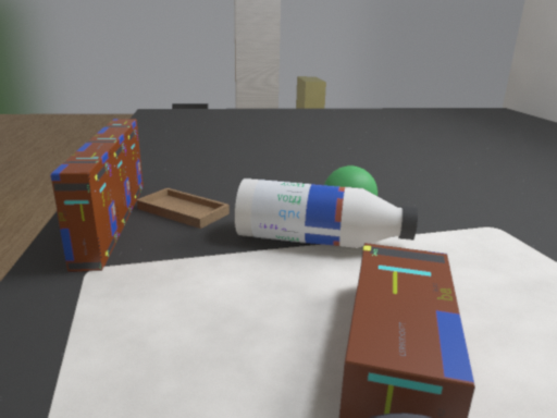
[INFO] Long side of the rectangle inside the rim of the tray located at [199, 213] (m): 0.085 meters
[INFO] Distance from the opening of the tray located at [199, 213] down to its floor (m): 0.008 meters
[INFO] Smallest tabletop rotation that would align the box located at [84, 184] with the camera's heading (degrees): 7 degrees
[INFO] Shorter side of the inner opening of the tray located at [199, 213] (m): 0.040 meters
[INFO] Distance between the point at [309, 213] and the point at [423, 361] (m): 0.191 meters
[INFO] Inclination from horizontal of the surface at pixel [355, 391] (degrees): 90 degrees
